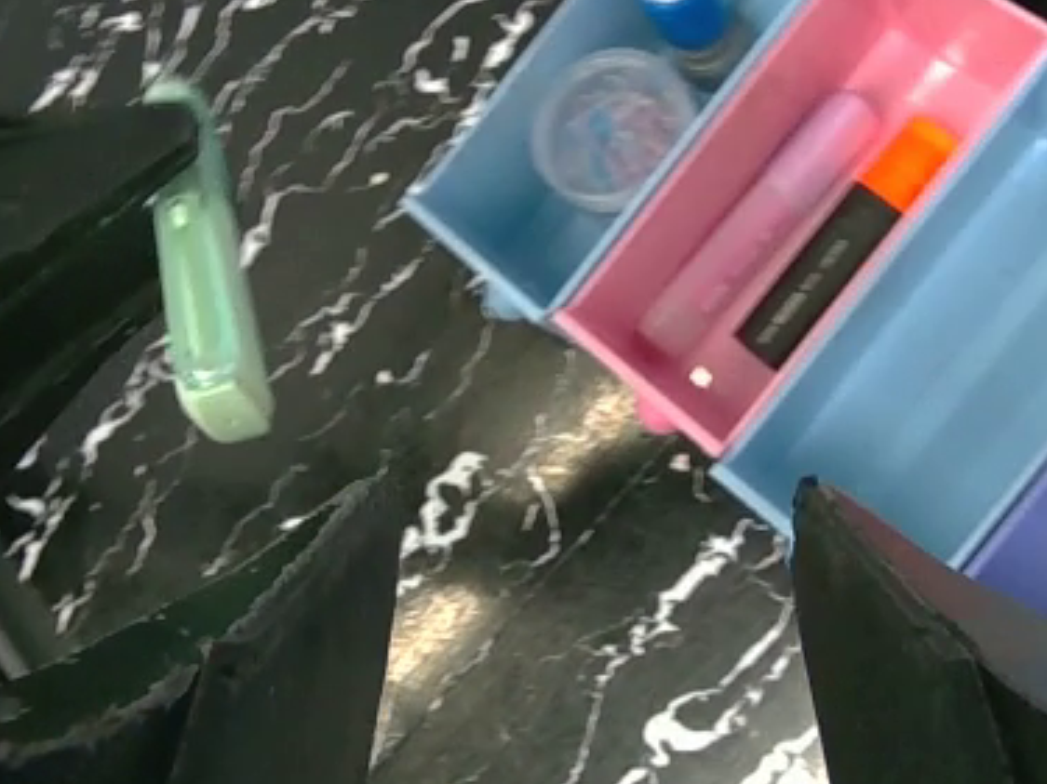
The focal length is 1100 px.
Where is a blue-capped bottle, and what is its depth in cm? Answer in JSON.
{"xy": [685, 4], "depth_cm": 38.1}
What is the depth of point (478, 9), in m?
0.486
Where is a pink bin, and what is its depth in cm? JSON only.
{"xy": [897, 29], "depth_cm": 41.4}
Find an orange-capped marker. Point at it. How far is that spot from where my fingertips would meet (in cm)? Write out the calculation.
Where the fingertips would meet: pixel (587, 506), depth ≈ 14.9 cm
Orange-capped marker: pixel (883, 191), depth ≈ 39.3 cm
Forward = object depth − fingertip depth = 39.3 − 14.9 = 24.4 cm
Right of the fingertips ≈ 10.4 cm
Down from the fingertips ≈ -8.1 cm
Total distance = √(forward² + right² + down²) = √(24.4² + 10.4² + (-8.1)²) = 27.7 cm
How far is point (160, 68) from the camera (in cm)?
54.1
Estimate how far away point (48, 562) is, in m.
0.515
